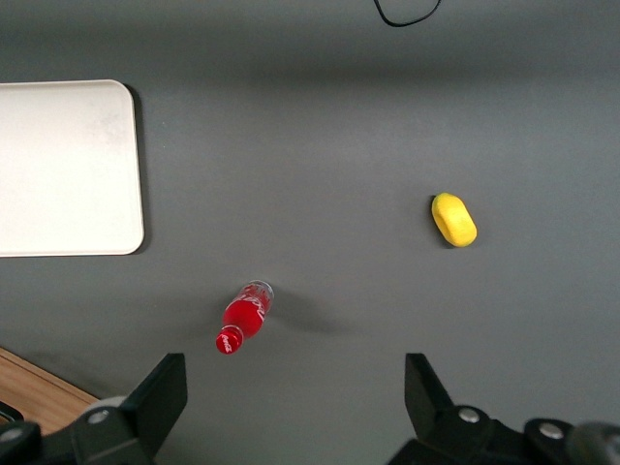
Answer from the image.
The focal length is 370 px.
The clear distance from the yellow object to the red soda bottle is 268 mm.
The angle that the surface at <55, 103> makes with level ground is 1 degree.
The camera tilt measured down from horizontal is 83 degrees.
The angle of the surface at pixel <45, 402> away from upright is 0 degrees.
